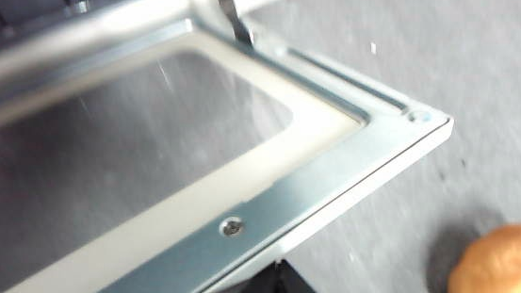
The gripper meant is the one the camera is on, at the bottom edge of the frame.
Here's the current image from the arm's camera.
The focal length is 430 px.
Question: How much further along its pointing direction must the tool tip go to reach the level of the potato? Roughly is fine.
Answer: roughly 12 centimeters

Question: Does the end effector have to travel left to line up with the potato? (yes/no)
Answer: no

